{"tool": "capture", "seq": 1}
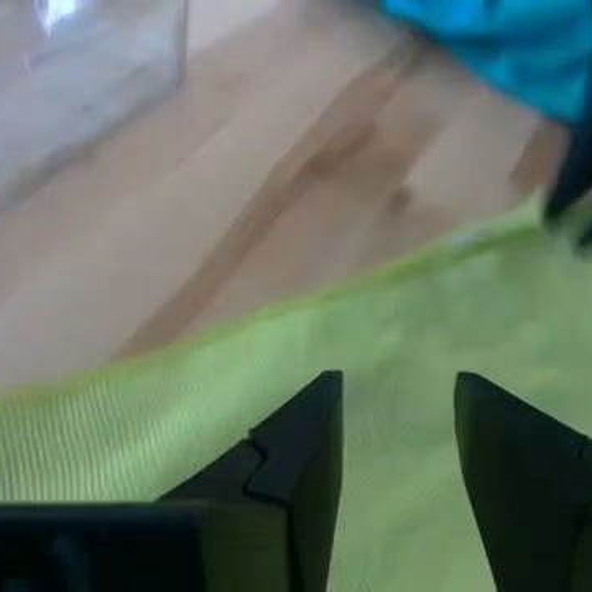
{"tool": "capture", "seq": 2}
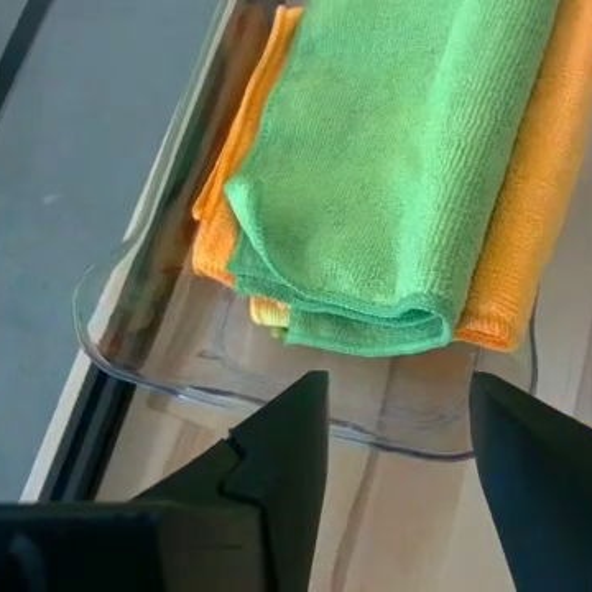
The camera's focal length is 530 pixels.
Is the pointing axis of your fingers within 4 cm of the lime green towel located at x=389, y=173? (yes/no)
Yes.

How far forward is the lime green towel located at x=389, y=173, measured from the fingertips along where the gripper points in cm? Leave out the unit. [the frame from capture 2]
15

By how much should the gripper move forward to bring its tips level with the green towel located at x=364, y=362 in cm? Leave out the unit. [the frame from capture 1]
9

